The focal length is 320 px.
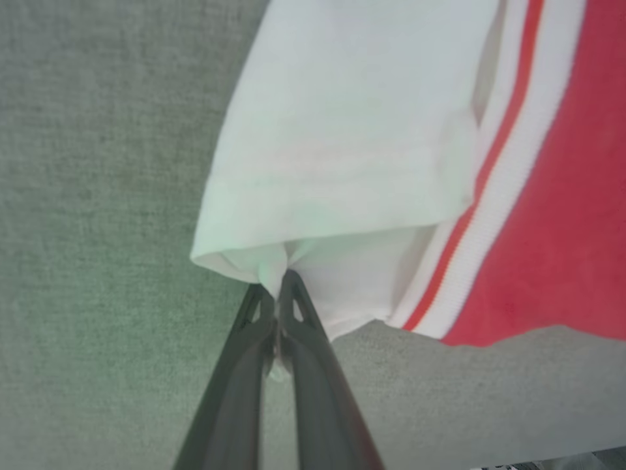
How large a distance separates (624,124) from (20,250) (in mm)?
168

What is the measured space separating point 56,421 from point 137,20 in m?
0.14

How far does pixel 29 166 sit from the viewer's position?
66 mm

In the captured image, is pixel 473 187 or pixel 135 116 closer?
pixel 135 116

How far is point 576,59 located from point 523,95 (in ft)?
0.05

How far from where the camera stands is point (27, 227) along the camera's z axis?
2.86 inches

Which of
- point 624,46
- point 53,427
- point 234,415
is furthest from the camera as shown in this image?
point 53,427

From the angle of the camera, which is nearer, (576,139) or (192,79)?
(192,79)

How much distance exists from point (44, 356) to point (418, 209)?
0.12 m

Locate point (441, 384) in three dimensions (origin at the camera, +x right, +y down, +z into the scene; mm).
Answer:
(52, 60, 132)

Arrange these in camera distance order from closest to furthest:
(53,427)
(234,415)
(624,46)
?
(234,415)
(624,46)
(53,427)

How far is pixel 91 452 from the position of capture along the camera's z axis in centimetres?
12.0

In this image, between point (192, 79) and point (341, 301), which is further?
point (341, 301)

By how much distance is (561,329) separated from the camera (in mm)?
125

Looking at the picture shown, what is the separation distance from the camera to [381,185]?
82 millimetres

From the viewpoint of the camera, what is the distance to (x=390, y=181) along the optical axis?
3.22 inches

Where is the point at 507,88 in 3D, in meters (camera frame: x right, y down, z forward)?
(0.046, -0.035, 0.077)

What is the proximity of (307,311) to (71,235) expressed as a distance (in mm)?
64

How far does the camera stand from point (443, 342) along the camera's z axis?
11.2cm

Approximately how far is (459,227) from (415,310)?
0.094 ft

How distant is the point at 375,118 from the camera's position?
0.07 metres

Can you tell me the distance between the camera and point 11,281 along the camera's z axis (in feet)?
0.26

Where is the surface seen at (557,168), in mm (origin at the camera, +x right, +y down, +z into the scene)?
(68, -19, 91)
